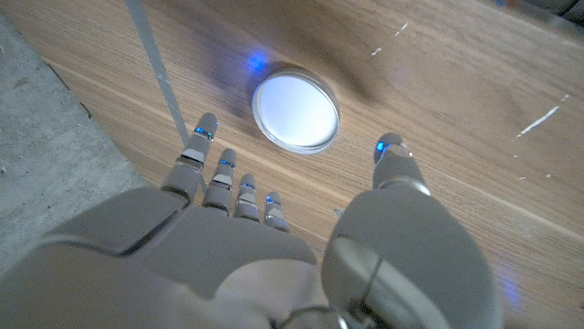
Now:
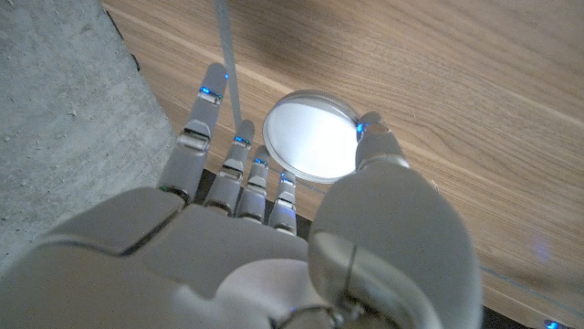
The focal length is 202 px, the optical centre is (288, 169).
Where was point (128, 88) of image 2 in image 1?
[77, 135]
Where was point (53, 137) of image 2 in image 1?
out of view
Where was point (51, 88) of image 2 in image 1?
out of view
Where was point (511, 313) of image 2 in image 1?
out of view
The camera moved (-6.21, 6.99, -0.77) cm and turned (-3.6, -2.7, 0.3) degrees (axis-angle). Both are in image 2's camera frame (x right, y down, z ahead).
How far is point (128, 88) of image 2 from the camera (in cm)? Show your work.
In image 1: (77, 135)
Lens distortion: small, but non-square pixels can throw off triangulation
Depth ≈ 40.5 cm
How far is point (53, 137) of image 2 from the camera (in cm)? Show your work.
In image 1: out of view, so can't triangulate
Depth ≈ 32.0 cm
